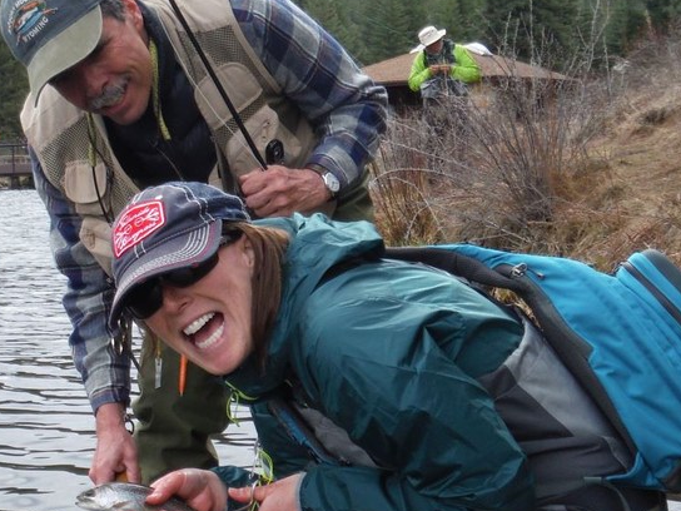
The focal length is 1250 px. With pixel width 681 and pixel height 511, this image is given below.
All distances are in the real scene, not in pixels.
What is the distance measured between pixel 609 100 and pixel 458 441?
11575 millimetres

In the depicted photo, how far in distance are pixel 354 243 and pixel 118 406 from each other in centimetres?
149

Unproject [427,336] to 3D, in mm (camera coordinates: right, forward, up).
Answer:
(180, 2647, -169)

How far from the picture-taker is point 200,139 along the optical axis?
4.10 m

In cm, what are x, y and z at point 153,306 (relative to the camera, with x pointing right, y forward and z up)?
(-44, 290, -12)

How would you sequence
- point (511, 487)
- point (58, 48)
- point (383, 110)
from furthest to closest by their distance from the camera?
1. point (383, 110)
2. point (58, 48)
3. point (511, 487)

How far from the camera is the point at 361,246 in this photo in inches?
115

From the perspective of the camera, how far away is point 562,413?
285 centimetres

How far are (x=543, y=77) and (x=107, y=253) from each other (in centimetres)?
680

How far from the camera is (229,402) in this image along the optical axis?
12.9 ft

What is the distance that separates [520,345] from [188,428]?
5.86ft

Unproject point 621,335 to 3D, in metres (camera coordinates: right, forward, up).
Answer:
(0.62, 2.86, -0.18)

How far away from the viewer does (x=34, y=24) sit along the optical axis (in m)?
3.52

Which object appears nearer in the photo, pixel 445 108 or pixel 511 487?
pixel 511 487

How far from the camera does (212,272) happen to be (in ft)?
9.30

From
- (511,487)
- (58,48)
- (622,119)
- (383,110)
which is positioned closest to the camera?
(511,487)

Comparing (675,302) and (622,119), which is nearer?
(675,302)

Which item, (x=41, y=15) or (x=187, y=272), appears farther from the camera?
(x=41, y=15)

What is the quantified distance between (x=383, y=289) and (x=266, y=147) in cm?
149

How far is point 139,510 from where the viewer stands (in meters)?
3.29

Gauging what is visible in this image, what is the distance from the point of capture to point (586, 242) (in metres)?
8.74

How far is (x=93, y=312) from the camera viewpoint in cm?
426

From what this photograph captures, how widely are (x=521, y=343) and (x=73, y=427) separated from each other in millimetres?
4771
